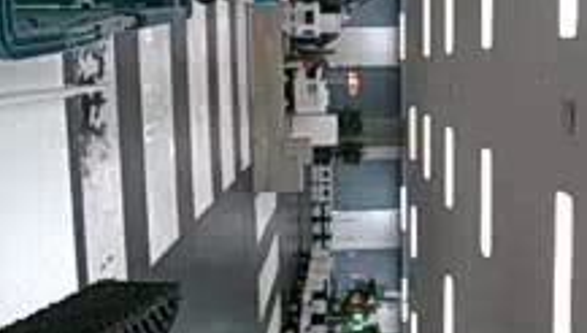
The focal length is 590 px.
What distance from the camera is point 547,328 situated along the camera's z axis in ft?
15.019

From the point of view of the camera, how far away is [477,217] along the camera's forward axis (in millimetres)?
6939

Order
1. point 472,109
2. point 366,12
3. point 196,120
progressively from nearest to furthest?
point 196,120 → point 472,109 → point 366,12

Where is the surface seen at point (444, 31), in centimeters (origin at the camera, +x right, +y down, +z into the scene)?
(228.1, -204.5, 853.1)

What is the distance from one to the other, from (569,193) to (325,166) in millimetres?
8705

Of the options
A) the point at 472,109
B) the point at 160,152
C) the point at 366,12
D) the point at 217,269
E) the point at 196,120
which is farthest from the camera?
the point at 366,12

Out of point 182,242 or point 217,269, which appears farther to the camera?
point 217,269

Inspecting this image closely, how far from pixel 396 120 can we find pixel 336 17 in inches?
126.17

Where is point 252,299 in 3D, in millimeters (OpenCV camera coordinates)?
(-406, 1433, 6662)

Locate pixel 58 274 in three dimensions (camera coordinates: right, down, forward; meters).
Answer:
(-0.239, 0.111, 0.666)

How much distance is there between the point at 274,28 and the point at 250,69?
1.283 metres

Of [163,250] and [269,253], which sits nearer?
[163,250]

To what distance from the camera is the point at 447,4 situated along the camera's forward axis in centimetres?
833.2

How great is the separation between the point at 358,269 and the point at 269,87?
21.495ft

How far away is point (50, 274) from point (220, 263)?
14.782 feet

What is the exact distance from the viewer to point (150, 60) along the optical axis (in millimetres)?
3292

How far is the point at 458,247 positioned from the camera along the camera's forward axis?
26.198 ft

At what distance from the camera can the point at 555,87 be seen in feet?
14.060

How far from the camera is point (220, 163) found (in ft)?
16.644

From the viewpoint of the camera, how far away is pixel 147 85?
10.705ft

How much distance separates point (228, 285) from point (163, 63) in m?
2.513

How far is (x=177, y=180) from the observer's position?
383.8cm

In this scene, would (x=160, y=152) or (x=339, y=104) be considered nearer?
(x=160, y=152)
